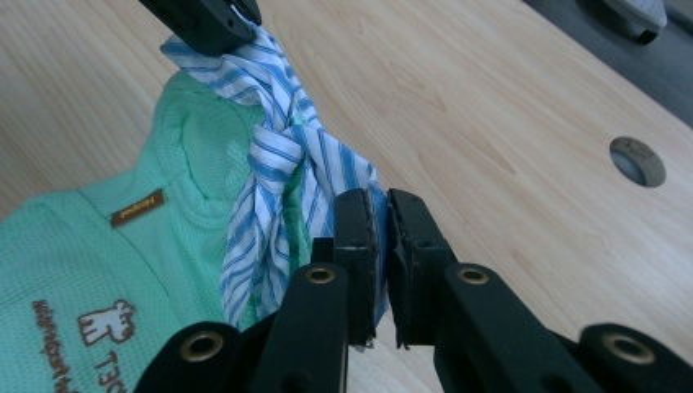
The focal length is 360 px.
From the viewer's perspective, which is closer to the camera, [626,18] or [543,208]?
[543,208]

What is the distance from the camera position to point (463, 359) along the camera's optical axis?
0.063 m

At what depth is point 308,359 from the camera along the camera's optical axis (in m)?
0.050

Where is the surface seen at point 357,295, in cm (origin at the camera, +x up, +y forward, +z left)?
(-2.1, 7.4, -0.2)

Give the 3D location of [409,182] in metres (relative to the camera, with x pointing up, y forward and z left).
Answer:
(0.009, 0.245, -0.044)

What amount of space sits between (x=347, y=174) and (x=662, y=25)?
68.32 inches

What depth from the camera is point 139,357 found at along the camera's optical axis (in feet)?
0.568

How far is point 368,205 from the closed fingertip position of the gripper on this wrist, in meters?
0.024

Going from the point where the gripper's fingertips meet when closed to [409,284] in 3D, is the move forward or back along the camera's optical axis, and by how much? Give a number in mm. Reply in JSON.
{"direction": "back", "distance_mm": 39}

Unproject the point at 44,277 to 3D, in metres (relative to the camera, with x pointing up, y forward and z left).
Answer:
(-0.042, 0.182, 0.156)

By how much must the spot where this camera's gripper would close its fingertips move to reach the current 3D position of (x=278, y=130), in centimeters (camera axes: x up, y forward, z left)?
(2.8, 0.2, 3.1)

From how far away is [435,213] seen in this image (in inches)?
9.35

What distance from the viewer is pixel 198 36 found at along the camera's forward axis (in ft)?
0.425

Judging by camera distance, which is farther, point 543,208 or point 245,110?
point 543,208

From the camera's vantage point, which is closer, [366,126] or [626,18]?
[366,126]

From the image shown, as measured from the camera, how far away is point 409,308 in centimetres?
7.4

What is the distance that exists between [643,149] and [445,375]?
1.113ft

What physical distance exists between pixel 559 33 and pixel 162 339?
42.7 cm

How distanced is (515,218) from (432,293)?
0.200 meters

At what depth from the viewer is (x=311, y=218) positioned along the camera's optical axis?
0.100m

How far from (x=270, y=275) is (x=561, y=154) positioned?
26.5 cm

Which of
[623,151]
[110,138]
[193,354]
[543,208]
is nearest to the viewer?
[193,354]

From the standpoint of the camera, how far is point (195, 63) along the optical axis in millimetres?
146

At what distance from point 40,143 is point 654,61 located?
5.752ft

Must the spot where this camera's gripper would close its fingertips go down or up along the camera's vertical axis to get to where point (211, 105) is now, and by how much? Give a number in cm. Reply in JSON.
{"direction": "up", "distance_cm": 4.7}

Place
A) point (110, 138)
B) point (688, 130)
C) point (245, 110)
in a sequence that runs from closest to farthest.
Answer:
point (245, 110)
point (110, 138)
point (688, 130)

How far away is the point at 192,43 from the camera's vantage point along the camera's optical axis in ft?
0.433
